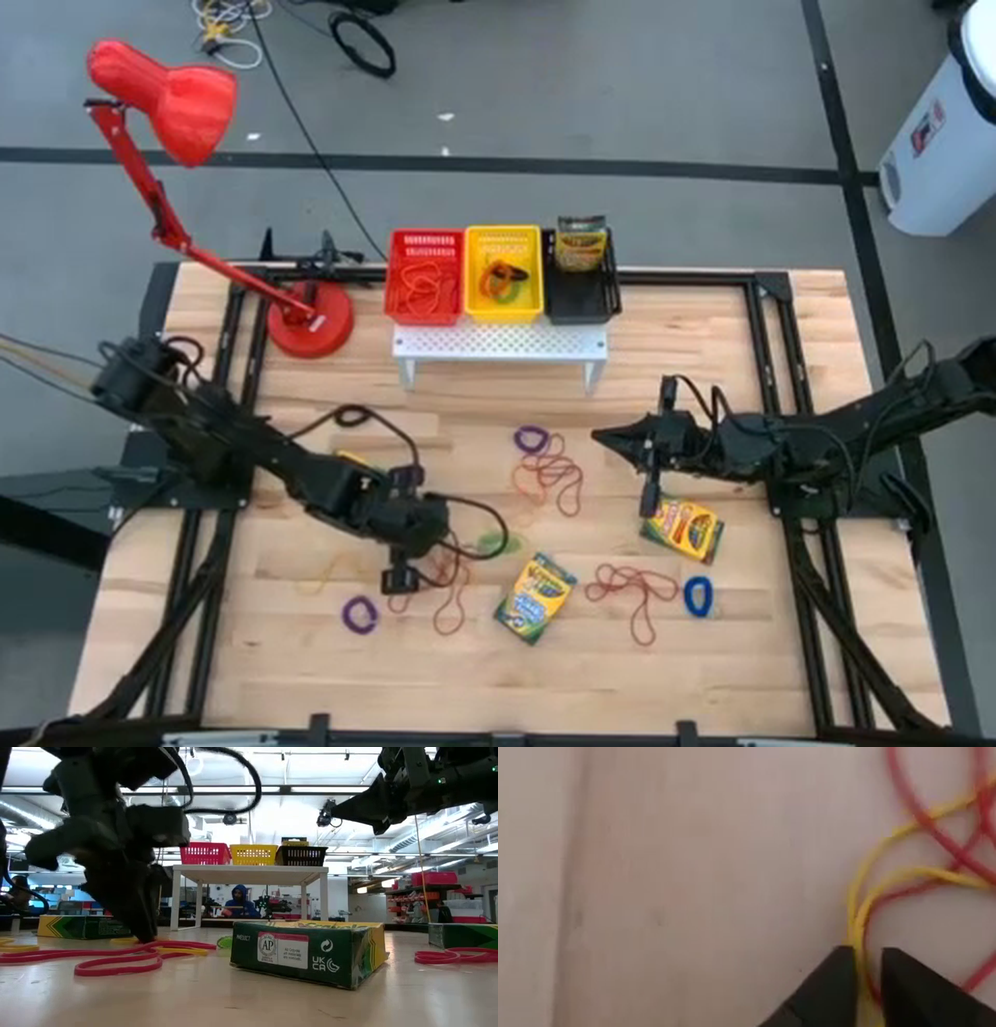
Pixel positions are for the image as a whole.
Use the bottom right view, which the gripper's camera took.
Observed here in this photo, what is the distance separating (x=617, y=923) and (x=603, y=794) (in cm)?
3.3

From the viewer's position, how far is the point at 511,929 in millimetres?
124

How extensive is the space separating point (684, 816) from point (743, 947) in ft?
0.120

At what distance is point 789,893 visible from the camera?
0.374 feet

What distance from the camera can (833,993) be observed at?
0.078 meters

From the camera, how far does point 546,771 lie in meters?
0.127

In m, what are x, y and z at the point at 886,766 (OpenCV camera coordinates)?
(0.036, -0.031, 0.114)

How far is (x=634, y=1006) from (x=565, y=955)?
0.070 ft

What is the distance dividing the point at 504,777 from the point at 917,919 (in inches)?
4.39

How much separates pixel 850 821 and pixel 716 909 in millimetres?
40

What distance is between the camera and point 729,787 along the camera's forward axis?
119 millimetres

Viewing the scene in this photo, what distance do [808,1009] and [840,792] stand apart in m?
0.062

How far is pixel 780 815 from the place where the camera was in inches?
4.59

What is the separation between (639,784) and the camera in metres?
0.123

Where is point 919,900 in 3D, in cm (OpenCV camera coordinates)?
(4.3, 0.4, 10.9)

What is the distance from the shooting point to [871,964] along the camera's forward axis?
0.109 metres

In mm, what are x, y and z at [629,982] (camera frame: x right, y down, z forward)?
(-28, 23, 118)

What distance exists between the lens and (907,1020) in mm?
77
